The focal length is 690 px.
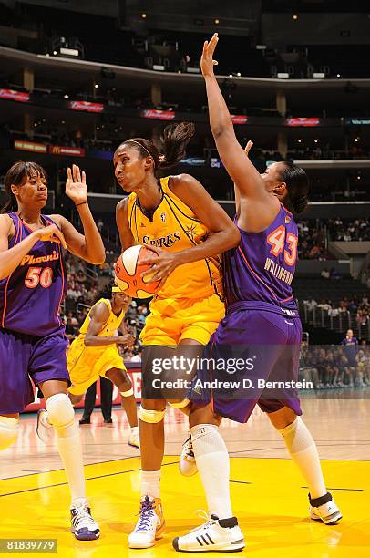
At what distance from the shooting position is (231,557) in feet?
12.0

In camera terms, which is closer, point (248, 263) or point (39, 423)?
point (248, 263)

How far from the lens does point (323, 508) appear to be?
4363 millimetres

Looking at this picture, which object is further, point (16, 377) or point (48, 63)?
point (48, 63)

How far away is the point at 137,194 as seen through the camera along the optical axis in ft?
14.7

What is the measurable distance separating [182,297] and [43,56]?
3357 centimetres

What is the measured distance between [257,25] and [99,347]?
1533 inches

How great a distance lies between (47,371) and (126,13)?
40759 millimetres

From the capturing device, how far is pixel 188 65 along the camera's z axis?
3981 centimetres

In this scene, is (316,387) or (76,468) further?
(316,387)

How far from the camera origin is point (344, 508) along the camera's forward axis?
4816 mm

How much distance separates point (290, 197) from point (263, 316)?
972mm

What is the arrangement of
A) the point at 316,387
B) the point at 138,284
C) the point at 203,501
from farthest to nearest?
the point at 316,387 → the point at 203,501 → the point at 138,284

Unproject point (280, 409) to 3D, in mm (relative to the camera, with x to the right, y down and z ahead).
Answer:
(617, 847, 4484)

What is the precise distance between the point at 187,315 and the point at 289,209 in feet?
3.43

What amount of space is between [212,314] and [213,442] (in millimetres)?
806

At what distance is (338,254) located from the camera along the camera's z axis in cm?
3712

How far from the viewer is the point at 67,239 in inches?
195

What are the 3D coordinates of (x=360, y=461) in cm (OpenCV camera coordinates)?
(179, 187, 707)

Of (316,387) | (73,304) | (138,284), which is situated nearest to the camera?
(138,284)

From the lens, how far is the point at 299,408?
4.41 m

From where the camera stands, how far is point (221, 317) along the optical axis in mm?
4418

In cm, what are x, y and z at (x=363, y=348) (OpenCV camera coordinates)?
(496, 194, 1925)
